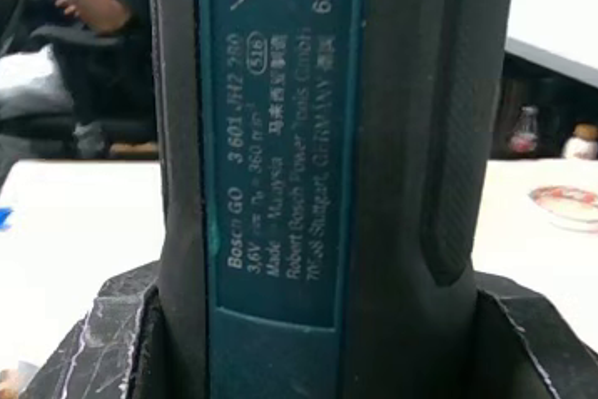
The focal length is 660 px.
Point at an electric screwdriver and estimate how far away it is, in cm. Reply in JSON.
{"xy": [331, 49], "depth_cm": 5.8}
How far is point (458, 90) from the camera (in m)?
0.061
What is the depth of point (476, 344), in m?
0.078
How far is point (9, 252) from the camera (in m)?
0.529
